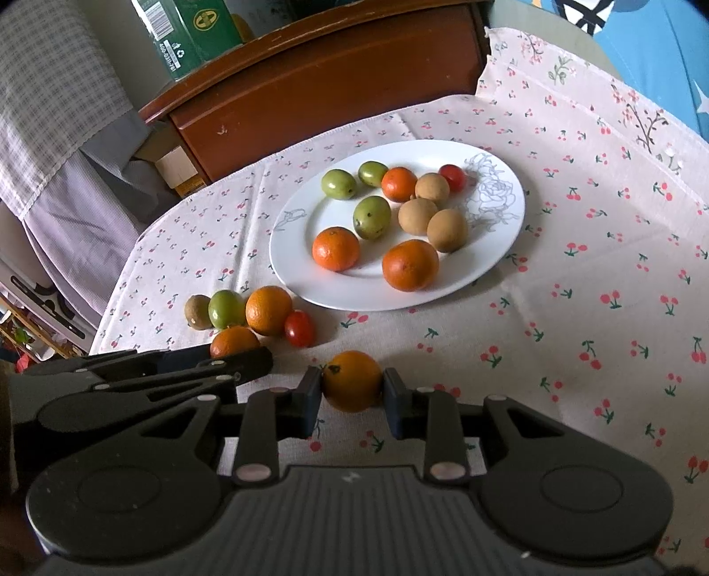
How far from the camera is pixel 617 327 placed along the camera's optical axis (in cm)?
13.6

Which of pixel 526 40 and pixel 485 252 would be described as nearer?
pixel 485 252

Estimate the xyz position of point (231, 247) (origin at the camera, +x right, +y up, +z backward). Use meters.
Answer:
(-0.119, 0.051, -0.315)

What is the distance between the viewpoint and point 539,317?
0.526 ft

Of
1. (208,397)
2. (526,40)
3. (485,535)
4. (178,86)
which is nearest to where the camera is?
(485,535)

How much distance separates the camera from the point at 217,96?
0.350 meters

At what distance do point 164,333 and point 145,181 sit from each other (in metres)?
0.438

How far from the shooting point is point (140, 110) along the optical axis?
0.336 meters

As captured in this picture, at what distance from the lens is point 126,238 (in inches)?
21.36

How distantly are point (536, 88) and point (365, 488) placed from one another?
377 millimetres

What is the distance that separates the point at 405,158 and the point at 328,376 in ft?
0.764

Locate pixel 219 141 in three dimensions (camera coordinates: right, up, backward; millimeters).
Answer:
(-186, 221, -403)

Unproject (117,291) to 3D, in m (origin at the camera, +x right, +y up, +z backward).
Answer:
(-0.312, 0.009, -0.362)

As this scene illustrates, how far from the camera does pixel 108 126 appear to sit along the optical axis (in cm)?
46.5

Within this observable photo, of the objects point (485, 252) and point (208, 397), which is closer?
point (208, 397)

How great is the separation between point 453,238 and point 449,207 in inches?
2.06

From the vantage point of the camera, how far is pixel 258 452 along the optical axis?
0.207 feet

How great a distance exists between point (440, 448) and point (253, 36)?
1.527 feet

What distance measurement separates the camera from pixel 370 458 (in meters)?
0.147

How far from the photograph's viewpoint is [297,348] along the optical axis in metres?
0.206

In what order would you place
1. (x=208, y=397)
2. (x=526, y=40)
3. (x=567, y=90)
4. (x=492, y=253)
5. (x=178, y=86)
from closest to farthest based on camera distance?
(x=208, y=397)
(x=492, y=253)
(x=567, y=90)
(x=526, y=40)
(x=178, y=86)

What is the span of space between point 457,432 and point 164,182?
0.694m
